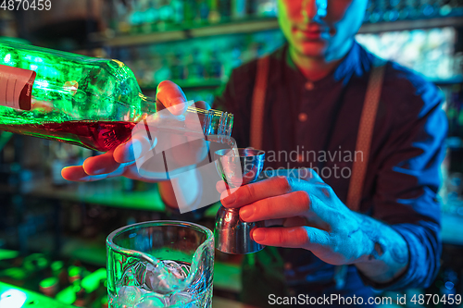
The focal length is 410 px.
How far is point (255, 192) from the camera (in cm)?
34.5
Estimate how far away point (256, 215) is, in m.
0.342
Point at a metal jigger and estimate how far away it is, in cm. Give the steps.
Position in the image: (230, 218)
Edge pixels: (234, 253), (240, 149)
Apparent span = sqrt((240 - 234)**2 + (253 - 149)**2) = 104 px
Real span ~ 9.3 cm
Distance from the camera = focal length * real span / apparent span = 410 * 9.3 / 104 = 36.7 cm
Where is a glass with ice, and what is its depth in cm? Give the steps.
Position in the image: (160, 265)
Edge pixels: (107, 268), (213, 262)
Apparent span = sqrt((213 - 107)**2 + (268 - 262)**2) = 106 px
Real span ~ 8.3 cm
Distance from the camera = focal length * real span / apparent span = 410 * 8.3 / 106 = 32.1 cm
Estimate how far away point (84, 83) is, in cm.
41.5
